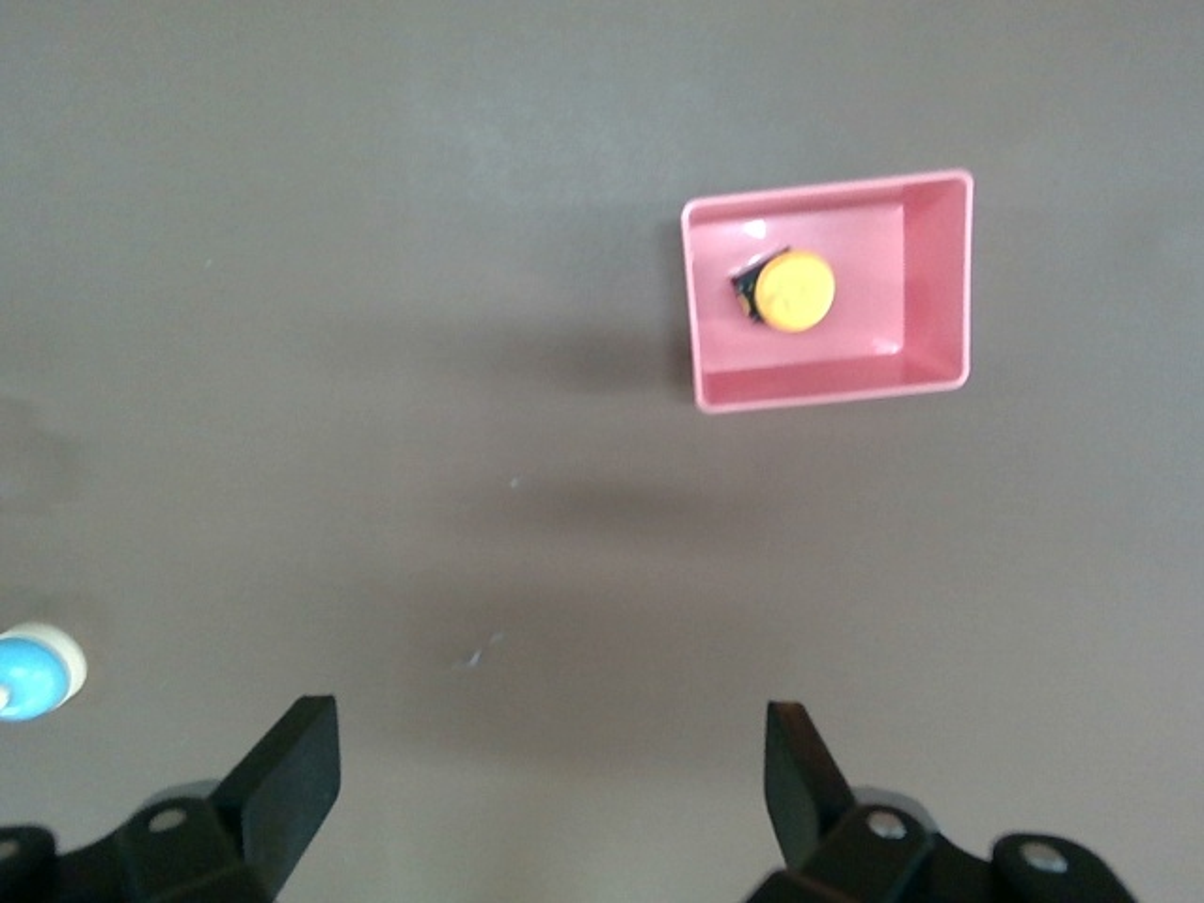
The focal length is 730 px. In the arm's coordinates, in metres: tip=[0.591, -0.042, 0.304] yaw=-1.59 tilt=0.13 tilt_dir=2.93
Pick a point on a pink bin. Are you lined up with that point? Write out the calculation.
Pink bin: pixel (892, 236)
Spot straight below the gripper: (596, 430)
Error right in the image ≈ 0.178 m
Error up in the image ≈ 0.115 m
Image right, in the arm's axes = (cos(yaw), sin(yaw)) = (cos(-1.59), sin(-1.59)) = (-0.019, -1.000)
Image up, in the arm's axes = (-sin(yaw), cos(yaw)) = (1.000, -0.019)
Move = error right · image right + error up · image up = 0.178 · (-0.019, -1.000) + 0.115 · (1.000, -0.019) = (0.112, -0.180) m
Target = tip + move = (0.591, -0.042) + (0.112, -0.180) = (0.703, -0.222) m
Length of the move = √(0.112² + (-0.180)²) = 0.212 m
Lined up (within 0.02 m)? 0.212 ≥ 0.02, so no
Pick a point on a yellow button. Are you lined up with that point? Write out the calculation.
Yellow button: pixel (796, 283)
Spot straight below the gripper: (596, 430)
Error right in the image ≈ 0.103 m
Error up in the image ≈ 0.091 m
Image right, in the arm's axes = (cos(yaw), sin(yaw)) = (cos(-1.59), sin(-1.59)) = (-0.019, -1.000)
Image up, in the arm's axes = (-sin(yaw), cos(yaw)) = (1.000, -0.019)
Move = error right · image right + error up · image up = 0.103 · (-0.019, -1.000) + 0.091 · (1.000, -0.019) = (0.089, -0.105) m
Target = tip + move = (0.591, -0.042) + (0.089, -0.105) = (0.680, -0.147) m
Length of the move = √(0.089² + (-0.105)²) = 0.138 m
Lined up (within 0.02 m)? 0.138 ≥ 0.02, so no
